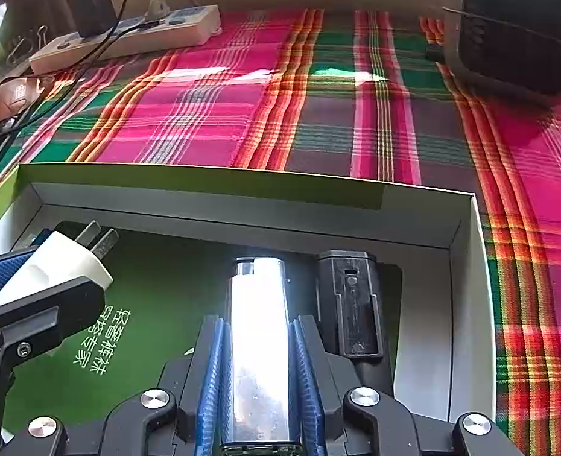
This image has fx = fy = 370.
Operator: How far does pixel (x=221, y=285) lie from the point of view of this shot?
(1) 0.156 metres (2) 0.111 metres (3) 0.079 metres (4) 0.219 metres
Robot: 1
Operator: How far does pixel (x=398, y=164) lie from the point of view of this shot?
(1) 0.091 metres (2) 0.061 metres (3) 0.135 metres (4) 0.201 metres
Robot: 4
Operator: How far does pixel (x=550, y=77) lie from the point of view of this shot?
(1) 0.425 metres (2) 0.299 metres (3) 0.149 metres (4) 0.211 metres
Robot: 4
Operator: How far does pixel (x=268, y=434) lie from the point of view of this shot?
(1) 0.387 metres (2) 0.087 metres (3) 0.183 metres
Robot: 2
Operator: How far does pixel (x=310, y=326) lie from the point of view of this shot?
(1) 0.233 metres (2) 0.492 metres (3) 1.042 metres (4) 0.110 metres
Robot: 4
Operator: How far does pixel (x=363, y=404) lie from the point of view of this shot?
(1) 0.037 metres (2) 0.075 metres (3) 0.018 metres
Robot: 2
